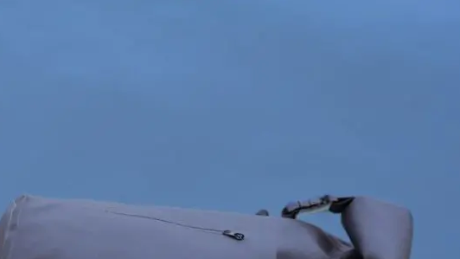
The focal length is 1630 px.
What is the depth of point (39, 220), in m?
1.63
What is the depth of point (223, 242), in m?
1.62
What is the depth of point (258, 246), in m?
1.62
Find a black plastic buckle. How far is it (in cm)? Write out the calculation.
Pixel: (316, 206)
Edge pixels: (283, 211), (352, 199)
Span in pixels = √((352 − 283)² + (211 − 199)²) = 70 px
Physical span ≈ 7.8 cm
Depth = focal length × physical span / span in pixels = 1630 × 7.8 / 70 = 181.6 cm
